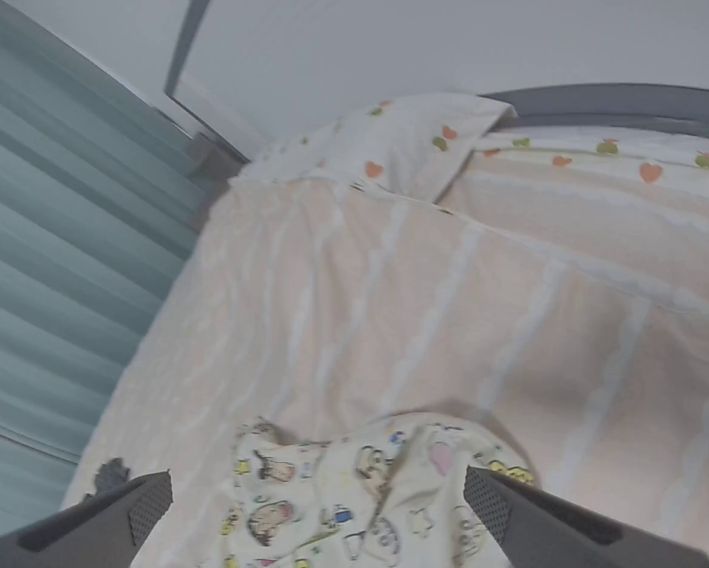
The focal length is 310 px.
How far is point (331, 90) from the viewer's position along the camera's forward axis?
0.566 m

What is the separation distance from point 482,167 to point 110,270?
1464 millimetres

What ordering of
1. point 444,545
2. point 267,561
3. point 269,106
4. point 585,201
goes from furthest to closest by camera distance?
point 269,106 → point 585,201 → point 267,561 → point 444,545

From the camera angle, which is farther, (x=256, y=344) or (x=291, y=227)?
(x=256, y=344)

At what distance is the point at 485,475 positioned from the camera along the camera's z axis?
0.079m

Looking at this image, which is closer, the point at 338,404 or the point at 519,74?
the point at 338,404

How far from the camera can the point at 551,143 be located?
0.319 meters

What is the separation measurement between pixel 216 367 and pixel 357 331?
32.8 cm

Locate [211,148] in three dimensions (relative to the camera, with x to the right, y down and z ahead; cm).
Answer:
(-56.3, -56.5, 114.2)

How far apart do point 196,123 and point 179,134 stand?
261 millimetres

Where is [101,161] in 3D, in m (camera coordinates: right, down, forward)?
(-1.093, -0.582, 1.075)

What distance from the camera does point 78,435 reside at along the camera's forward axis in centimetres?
108.5

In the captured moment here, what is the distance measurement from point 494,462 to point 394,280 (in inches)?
7.26

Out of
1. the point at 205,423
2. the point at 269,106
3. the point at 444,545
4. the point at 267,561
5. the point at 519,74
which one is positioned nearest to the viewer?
the point at 444,545

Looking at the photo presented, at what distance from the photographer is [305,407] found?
32.2 centimetres

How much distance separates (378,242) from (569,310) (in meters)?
0.187

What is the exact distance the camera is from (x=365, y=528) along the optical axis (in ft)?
0.681

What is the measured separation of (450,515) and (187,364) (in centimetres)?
62.2

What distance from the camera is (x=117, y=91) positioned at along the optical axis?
1028 mm

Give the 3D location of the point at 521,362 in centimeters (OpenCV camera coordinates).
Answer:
(13.0, 5.7, 22.3)

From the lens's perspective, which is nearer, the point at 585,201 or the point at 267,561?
the point at 267,561

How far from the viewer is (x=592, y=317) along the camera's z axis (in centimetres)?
20.6

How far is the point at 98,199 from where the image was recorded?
1086 mm
